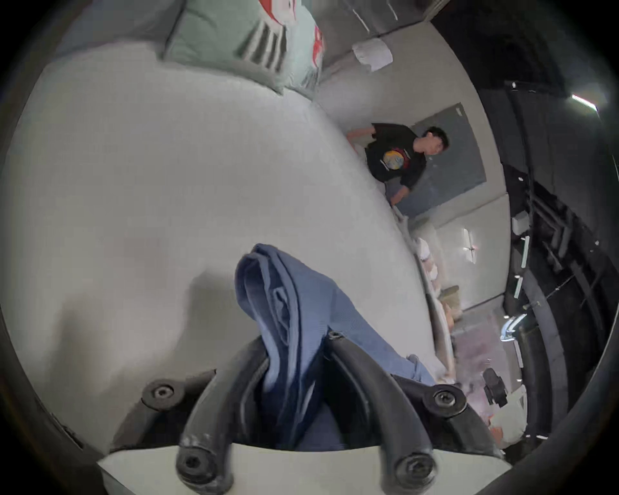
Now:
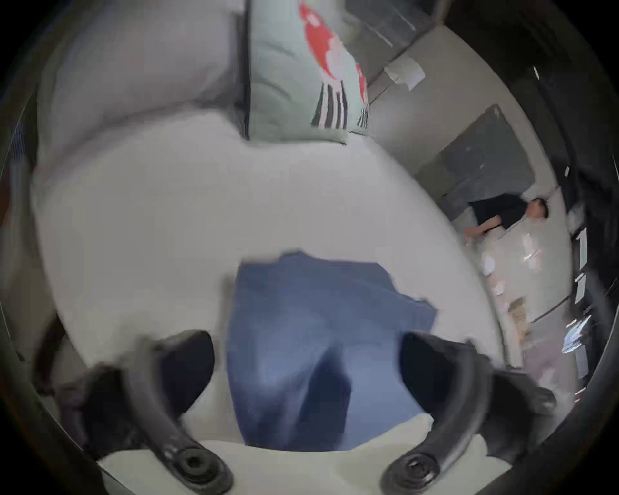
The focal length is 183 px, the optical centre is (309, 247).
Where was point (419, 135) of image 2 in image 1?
[372, 116]
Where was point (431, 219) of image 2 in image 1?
[365, 185]
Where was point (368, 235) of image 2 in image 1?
[270, 161]
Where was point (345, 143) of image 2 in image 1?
[281, 93]
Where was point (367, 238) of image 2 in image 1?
[267, 163]
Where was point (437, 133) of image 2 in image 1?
[392, 118]
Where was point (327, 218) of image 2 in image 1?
[216, 131]
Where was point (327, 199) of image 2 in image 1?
[226, 118]
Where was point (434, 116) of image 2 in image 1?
[392, 100]
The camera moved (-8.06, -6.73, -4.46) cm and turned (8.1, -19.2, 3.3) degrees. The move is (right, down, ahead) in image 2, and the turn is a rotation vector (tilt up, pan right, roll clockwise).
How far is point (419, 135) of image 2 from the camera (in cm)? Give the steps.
In image 1: (372, 116)
Lens distortion: too large to triangulate
Depth by eye ≈ 195.0 cm
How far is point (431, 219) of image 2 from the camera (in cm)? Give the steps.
In image 1: (365, 185)
Lens distortion: too large to triangulate
Depth by eye ≈ 73.2 cm
